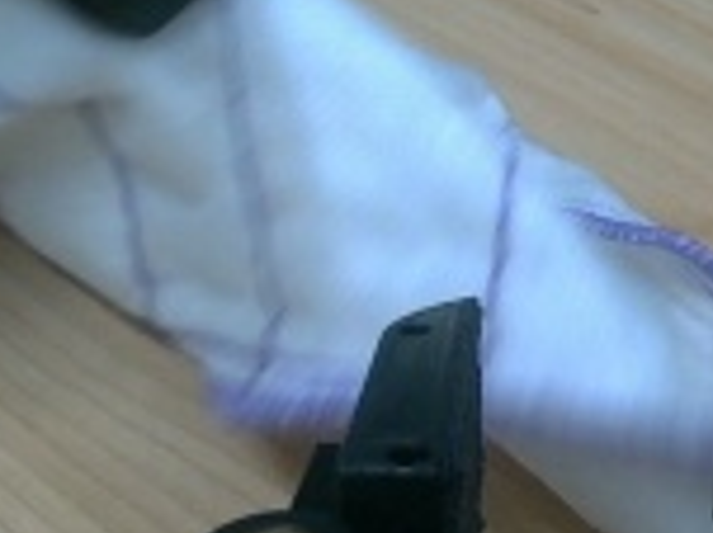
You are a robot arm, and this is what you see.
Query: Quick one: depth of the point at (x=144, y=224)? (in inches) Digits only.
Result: 7.2
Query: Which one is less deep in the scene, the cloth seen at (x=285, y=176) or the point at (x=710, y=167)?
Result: cloth seen at (x=285, y=176)
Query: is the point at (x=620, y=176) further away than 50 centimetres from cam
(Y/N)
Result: N
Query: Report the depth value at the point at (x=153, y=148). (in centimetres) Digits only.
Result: 17.2
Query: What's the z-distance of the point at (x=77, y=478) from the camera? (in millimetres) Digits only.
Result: 195
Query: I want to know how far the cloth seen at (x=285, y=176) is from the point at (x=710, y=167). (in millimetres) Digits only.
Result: 143
